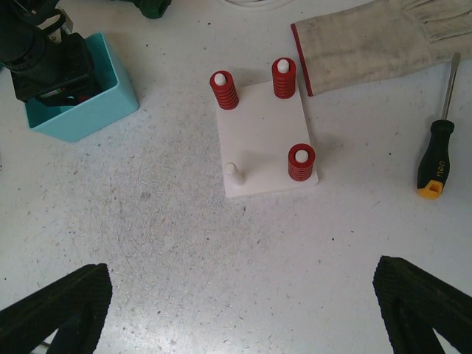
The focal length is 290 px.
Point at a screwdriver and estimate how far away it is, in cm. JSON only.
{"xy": [433, 169], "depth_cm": 32.8}
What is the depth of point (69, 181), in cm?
44.0
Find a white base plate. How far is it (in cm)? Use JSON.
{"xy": [259, 130], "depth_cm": 39.3}
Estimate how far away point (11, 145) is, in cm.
47.9
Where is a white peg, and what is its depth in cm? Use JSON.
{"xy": [231, 171], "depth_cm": 32.3}
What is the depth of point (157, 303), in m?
0.367
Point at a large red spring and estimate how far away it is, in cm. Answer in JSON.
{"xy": [222, 82], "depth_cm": 36.0}
